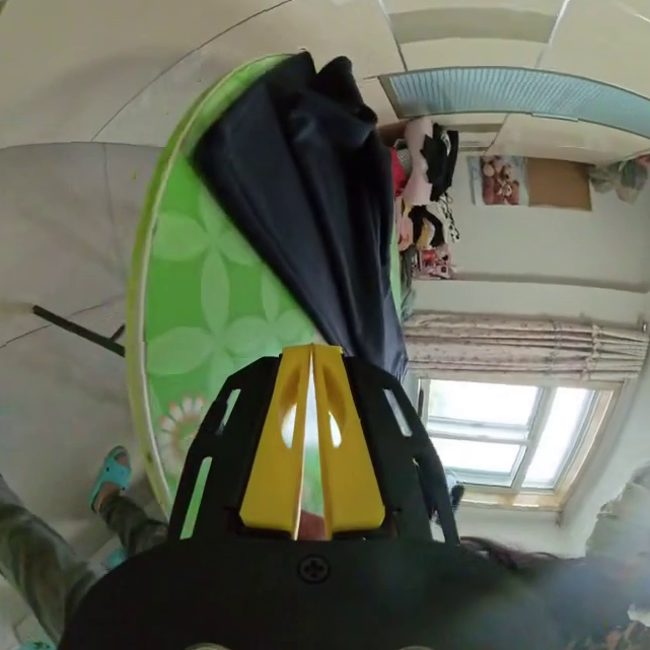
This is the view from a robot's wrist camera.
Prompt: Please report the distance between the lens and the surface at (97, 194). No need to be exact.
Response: 0.7 metres.

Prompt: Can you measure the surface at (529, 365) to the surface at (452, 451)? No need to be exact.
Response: 1.5 metres.

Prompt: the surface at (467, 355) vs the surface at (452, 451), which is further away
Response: The surface at (452, 451).

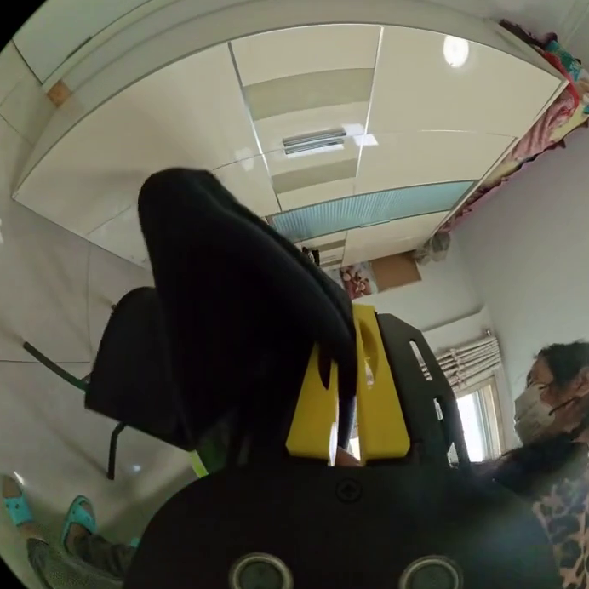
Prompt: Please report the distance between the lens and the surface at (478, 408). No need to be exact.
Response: 2.4 metres.

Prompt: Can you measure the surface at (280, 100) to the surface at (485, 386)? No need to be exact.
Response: 3.6 metres.

